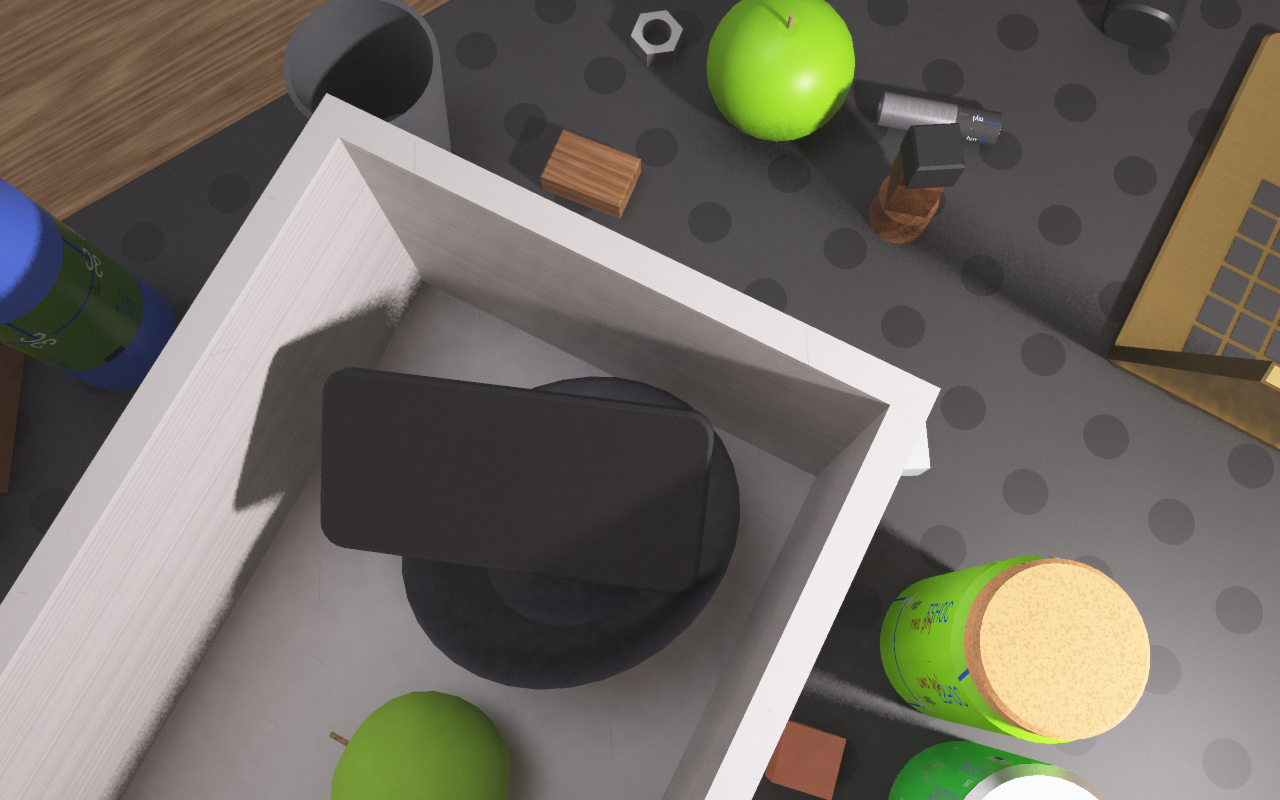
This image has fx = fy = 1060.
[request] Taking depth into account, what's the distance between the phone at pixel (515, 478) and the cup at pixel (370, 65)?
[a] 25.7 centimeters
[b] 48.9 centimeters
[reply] a
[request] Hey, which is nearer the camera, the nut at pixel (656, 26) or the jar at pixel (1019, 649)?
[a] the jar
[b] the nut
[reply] a
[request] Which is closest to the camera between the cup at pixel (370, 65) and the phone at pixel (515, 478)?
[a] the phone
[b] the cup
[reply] a
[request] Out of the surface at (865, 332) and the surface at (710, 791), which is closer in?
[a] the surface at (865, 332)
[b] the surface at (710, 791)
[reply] b
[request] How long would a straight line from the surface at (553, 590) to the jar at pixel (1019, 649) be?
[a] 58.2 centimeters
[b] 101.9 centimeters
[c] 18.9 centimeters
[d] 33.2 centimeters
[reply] c
